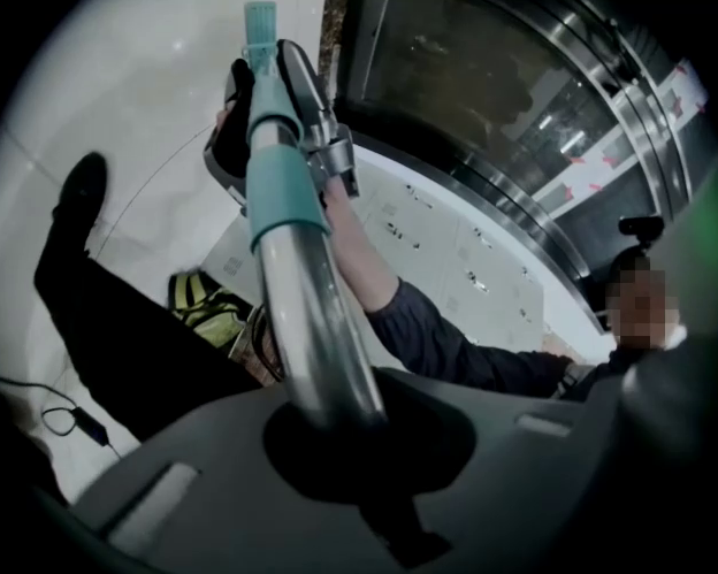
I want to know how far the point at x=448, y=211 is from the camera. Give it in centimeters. about 80.5 cm
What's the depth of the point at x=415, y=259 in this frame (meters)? about 0.690 m
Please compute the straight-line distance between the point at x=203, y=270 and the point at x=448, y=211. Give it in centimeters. about 111.2 cm
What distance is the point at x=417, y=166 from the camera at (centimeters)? about 71.6 cm
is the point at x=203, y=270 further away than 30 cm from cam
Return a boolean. true
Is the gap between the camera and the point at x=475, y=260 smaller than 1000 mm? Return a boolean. true
